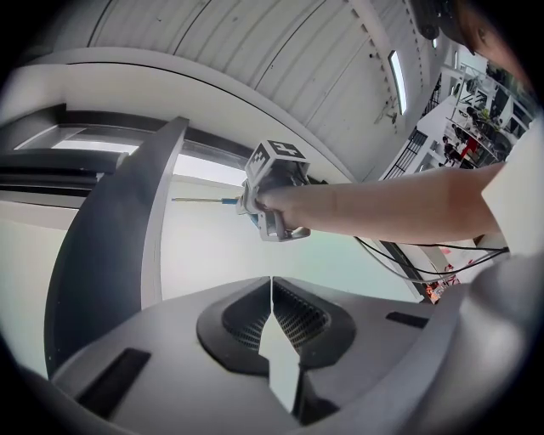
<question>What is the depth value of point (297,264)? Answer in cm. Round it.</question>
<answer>34 cm</answer>
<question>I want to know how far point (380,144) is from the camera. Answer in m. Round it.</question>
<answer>2.06 m</answer>
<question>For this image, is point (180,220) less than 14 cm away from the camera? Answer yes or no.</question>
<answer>no</answer>
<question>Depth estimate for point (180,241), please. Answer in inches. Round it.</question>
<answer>9 in</answer>
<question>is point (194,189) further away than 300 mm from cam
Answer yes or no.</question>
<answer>yes</answer>
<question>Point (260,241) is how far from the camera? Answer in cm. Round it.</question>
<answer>34 cm</answer>
